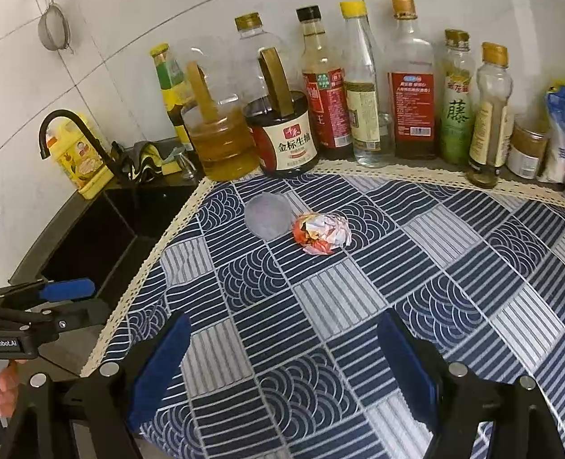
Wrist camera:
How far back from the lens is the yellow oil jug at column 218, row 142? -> 0.426 metres or so.
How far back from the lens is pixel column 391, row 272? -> 0.272 metres or so.
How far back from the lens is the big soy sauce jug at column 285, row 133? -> 0.375 metres or so.
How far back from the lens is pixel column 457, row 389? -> 0.059 metres or so.
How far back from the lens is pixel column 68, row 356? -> 0.300 metres or so.
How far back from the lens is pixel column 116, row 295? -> 0.625 metres or so.
